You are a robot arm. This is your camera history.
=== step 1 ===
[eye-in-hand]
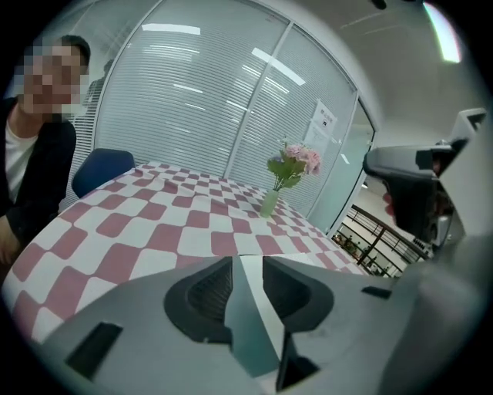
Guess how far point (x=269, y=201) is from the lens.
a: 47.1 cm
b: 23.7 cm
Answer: a
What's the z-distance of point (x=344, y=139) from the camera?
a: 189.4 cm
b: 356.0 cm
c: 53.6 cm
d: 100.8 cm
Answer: d
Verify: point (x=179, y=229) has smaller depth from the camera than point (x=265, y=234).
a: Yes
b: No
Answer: a
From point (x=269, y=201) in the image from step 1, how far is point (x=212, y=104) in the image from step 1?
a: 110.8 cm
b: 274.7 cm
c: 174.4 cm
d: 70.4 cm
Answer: d
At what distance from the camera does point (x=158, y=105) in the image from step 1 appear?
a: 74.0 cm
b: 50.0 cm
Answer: b
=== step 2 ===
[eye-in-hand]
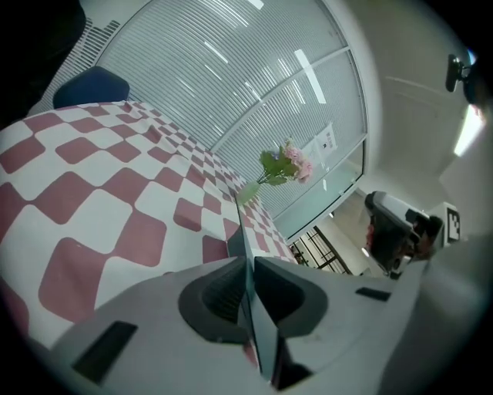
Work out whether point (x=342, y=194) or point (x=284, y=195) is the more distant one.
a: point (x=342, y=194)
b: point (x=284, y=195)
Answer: a
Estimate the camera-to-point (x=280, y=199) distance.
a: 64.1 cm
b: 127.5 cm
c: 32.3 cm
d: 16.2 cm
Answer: b
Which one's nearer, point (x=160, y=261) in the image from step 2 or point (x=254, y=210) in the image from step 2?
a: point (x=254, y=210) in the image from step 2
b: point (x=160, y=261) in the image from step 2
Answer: b
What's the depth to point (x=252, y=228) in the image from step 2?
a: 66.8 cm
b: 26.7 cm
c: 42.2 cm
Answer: c
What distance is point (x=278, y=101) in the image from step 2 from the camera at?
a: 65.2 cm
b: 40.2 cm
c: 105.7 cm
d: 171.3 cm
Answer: a
